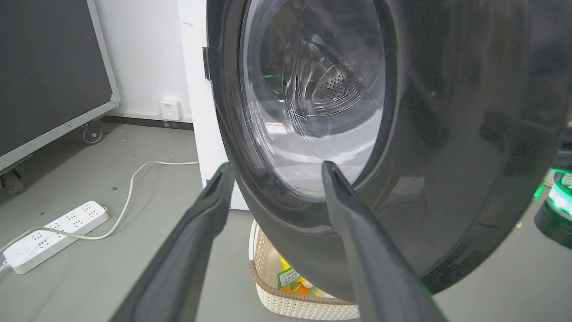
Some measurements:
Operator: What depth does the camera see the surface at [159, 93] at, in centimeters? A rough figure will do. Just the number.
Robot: 110
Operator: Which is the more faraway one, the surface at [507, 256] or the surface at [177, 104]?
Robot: surface at [177, 104]
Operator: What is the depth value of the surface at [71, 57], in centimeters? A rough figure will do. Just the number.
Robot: 81
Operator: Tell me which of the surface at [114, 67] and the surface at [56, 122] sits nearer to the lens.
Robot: surface at [56, 122]
